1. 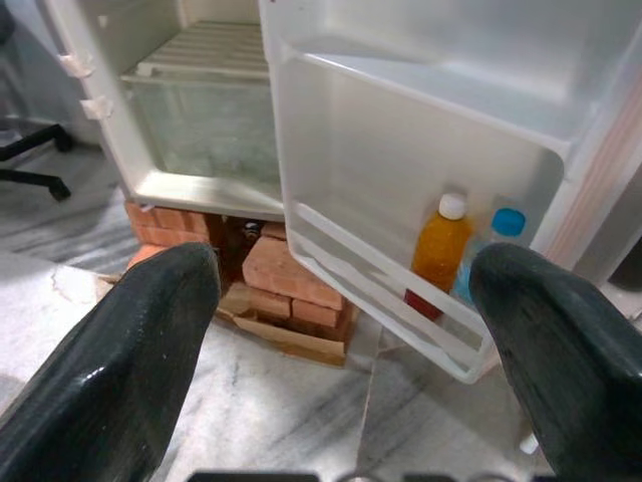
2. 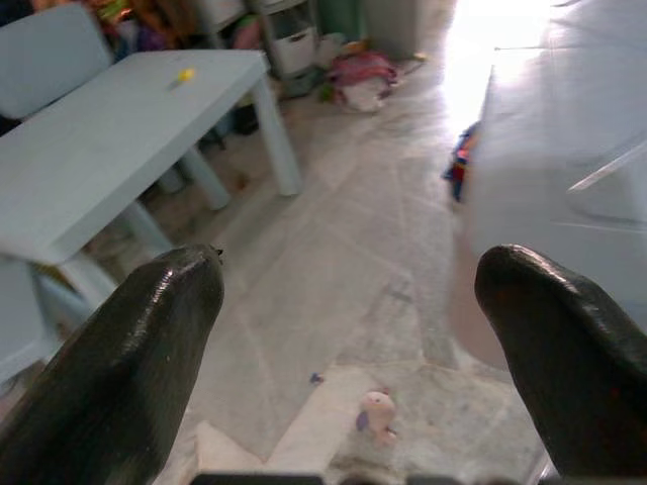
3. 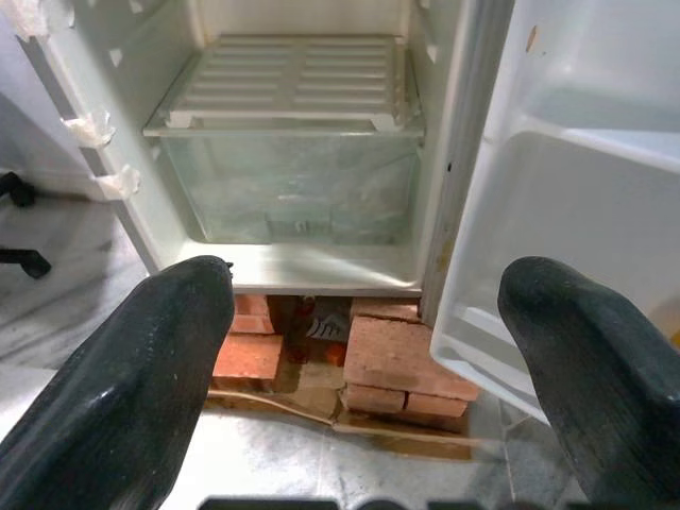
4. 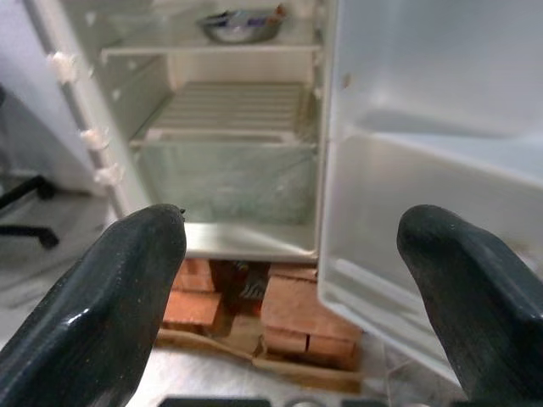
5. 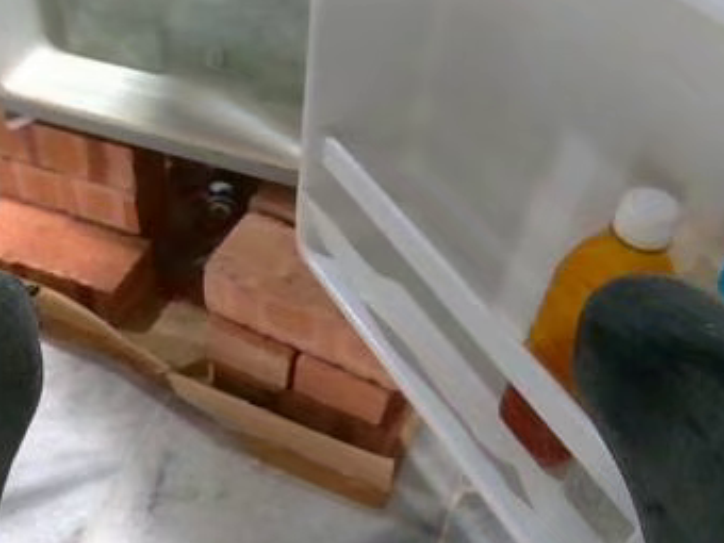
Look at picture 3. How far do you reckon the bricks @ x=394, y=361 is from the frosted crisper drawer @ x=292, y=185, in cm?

30.4 centimetres

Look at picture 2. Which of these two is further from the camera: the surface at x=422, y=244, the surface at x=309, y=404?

the surface at x=422, y=244

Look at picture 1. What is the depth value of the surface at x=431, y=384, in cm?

81.7 centimetres

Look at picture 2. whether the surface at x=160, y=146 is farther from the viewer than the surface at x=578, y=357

yes

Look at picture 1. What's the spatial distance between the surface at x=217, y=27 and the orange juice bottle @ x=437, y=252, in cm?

72.6 centimetres

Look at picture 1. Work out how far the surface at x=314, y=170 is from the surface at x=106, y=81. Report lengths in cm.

45.8 centimetres

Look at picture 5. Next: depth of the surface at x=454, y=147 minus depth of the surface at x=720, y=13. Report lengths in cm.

24.8 centimetres

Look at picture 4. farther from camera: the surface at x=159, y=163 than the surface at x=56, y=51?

yes

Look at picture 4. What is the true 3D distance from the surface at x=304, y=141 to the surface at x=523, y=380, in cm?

61.4 centimetres

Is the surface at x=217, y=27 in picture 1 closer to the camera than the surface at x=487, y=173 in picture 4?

no

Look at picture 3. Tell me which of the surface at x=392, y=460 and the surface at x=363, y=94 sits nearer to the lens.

the surface at x=363, y=94

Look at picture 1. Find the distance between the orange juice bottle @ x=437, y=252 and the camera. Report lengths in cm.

48.0 centimetres

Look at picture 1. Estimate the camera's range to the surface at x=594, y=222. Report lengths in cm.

31.7 centimetres

